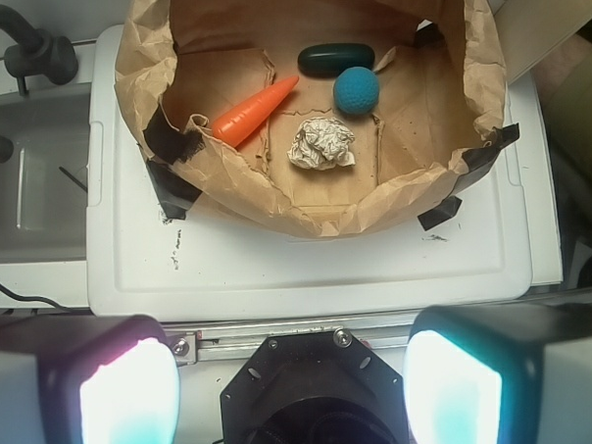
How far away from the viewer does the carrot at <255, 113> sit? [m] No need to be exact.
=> 0.27 metres
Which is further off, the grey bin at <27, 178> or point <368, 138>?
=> The grey bin at <27, 178>
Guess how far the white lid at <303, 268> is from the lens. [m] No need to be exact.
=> 0.28 metres
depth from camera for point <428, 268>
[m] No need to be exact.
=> 0.29 metres
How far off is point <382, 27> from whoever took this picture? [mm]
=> 295 millimetres
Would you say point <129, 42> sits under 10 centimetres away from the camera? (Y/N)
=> N
